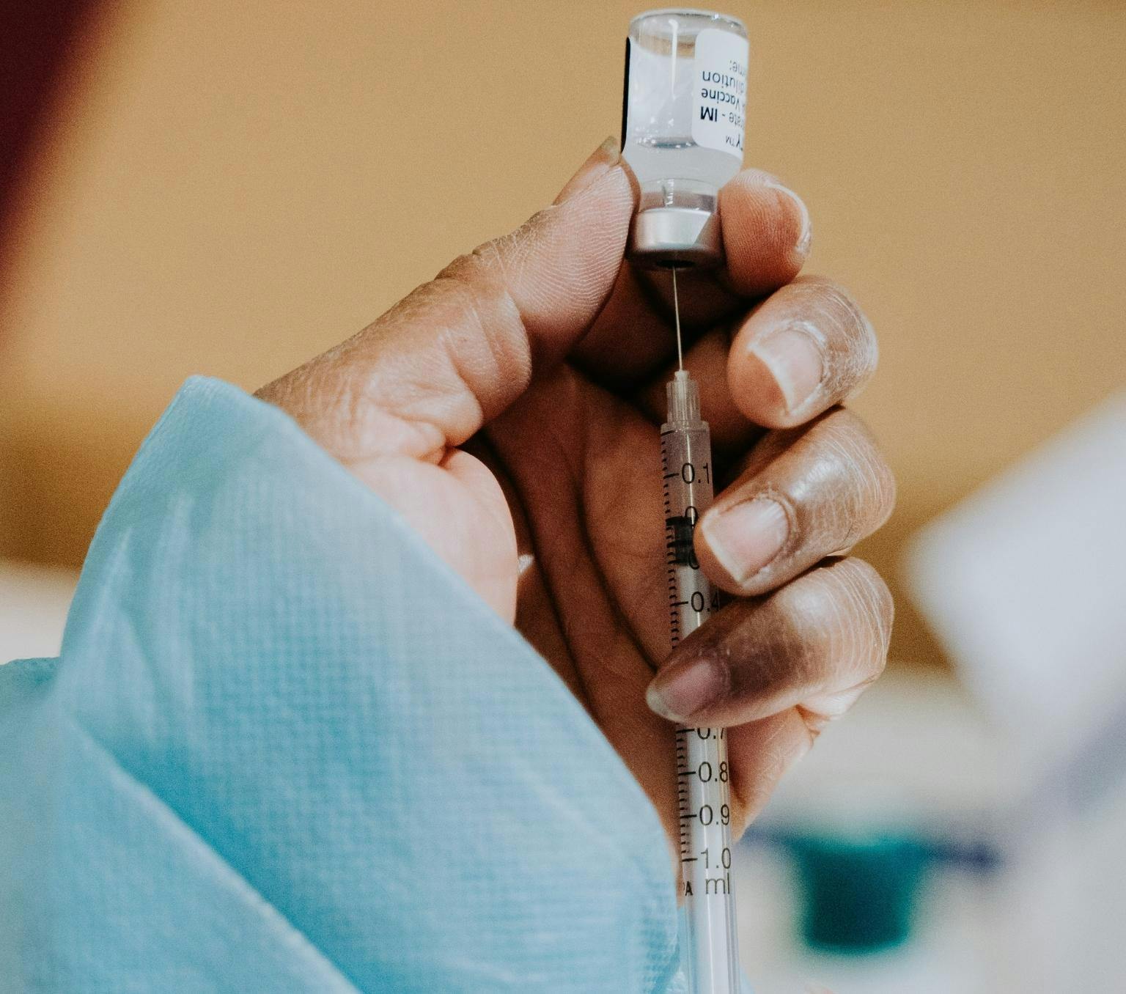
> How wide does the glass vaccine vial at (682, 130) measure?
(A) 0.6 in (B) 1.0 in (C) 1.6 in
(A)
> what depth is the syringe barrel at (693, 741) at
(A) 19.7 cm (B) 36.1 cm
(A)
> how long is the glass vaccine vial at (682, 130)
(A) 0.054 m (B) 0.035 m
(B)
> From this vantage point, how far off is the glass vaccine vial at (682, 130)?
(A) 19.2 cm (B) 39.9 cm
(A)
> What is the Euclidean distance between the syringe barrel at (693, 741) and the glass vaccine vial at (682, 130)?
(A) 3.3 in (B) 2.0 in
(A)
